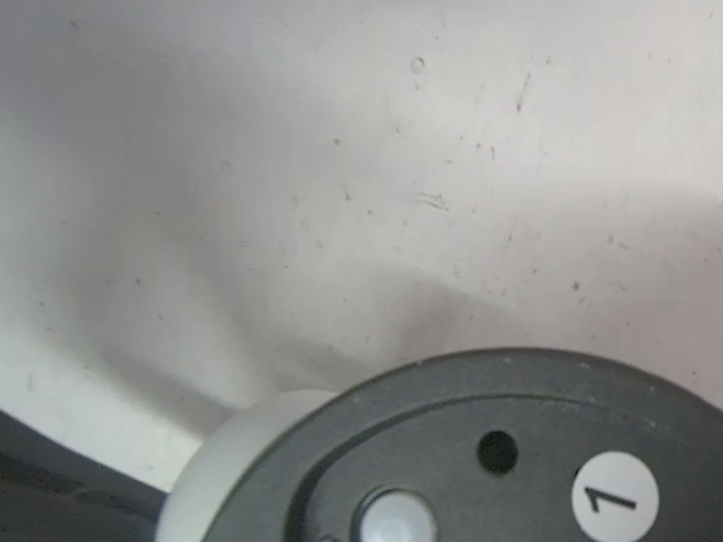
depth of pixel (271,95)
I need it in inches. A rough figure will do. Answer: 8 inches.
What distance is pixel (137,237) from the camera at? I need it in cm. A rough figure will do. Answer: 22 centimetres.
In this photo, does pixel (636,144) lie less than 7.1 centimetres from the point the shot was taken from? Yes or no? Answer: No.
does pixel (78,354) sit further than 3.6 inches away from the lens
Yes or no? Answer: Yes.
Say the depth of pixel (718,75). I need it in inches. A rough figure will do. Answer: 5 inches.
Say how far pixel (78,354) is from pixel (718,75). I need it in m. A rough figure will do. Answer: 0.19 metres.
